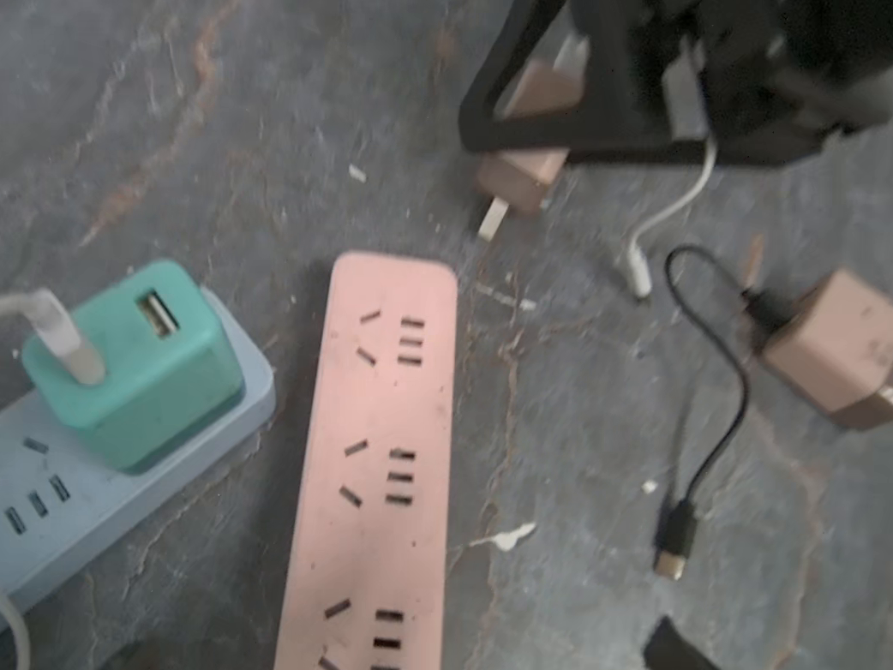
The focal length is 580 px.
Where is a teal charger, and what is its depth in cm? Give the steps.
Location: (170, 386)
Edges: (92, 298), (184, 440)
Size in pixels = sqrt((184 - 92)^2 + (440 - 298)^2) = 169 px
True size ≈ 4.3 cm
Distance from the camera = focal length * true size / size in pixels = 580 * 4.3 / 169 = 14.8 cm
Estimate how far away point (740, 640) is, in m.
0.194
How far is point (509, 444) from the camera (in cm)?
21.1
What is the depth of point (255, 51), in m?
0.268
